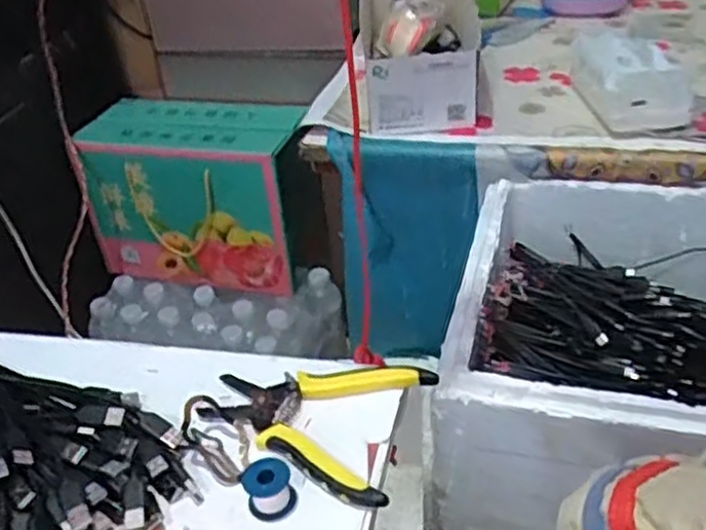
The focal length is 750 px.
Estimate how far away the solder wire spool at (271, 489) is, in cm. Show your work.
Opposite edges: (259, 458), (280, 519)
Actual size ≈ 4.0 cm
Size in the image = √((280 - 259)² + (519 - 458)²) = 65 px
Depth = focal length × actual size / size in the image = 750 × 4.0 / 65 = 46.2 cm
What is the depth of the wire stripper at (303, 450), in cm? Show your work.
Opposite edges: (219, 378), (438, 378)
Actual size ≈ 15.5 cm
Size in the image = 438 - 219 = 219 px
Depth = focal length × actual size / size in the image = 750 × 15.5 / 219 = 53.1 cm
